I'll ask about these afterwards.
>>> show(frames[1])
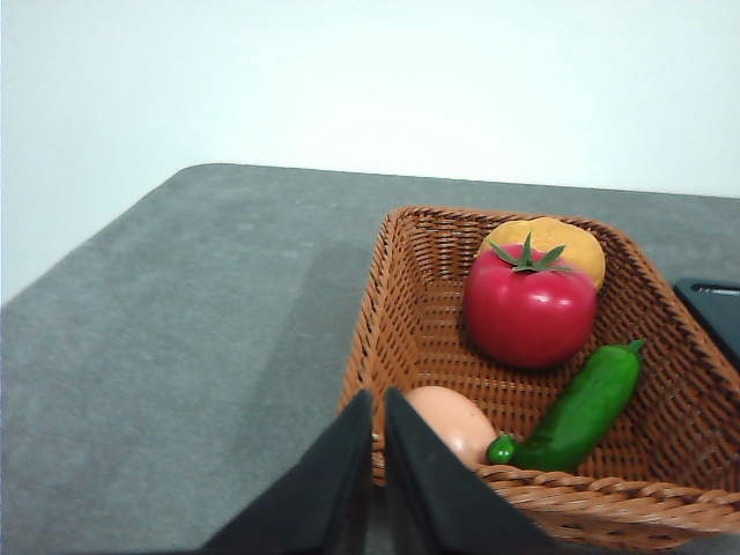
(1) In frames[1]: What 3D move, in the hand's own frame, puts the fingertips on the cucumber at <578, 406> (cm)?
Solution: right by 10.4 centimetres; down by 8.9 centimetres; forward by 13.0 centimetres
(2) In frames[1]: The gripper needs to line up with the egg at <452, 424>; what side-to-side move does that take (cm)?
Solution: right by 3.3 centimetres
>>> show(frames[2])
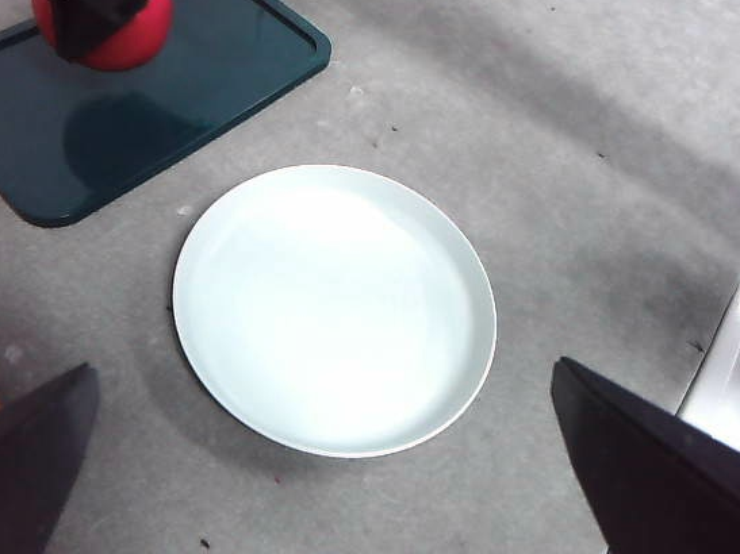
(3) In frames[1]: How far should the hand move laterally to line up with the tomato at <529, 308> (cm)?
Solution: right by 8.7 centimetres
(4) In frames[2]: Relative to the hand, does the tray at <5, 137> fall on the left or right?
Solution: left
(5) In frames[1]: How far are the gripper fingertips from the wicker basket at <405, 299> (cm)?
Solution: 24.3 centimetres
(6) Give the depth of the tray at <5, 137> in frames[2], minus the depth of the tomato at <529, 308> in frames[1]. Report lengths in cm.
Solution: 8.4 centimetres
